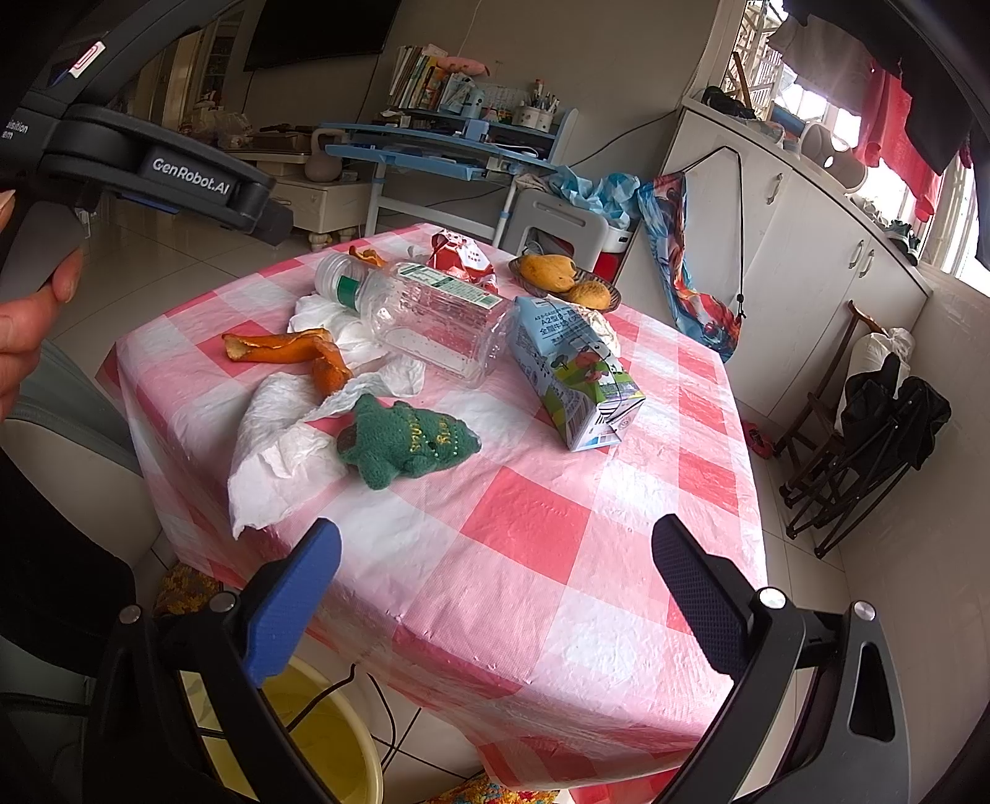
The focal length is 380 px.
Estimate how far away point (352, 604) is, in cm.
13.7
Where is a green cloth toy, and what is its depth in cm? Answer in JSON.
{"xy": [403, 439], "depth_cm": 17.2}
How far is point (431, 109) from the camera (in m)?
1.133
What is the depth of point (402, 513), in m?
0.170
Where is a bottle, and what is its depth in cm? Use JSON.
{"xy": [441, 319], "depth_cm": 24.3}
